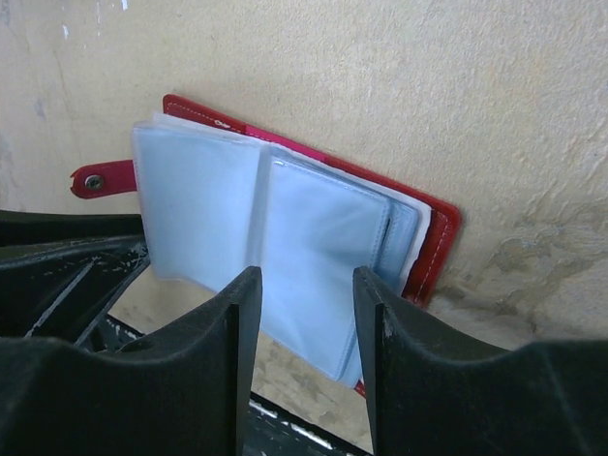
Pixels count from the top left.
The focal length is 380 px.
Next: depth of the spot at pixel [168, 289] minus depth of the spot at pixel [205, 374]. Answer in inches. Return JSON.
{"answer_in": 7.9}

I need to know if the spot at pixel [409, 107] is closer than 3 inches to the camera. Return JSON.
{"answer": false}

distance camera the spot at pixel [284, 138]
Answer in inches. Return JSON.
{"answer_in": 6.6}

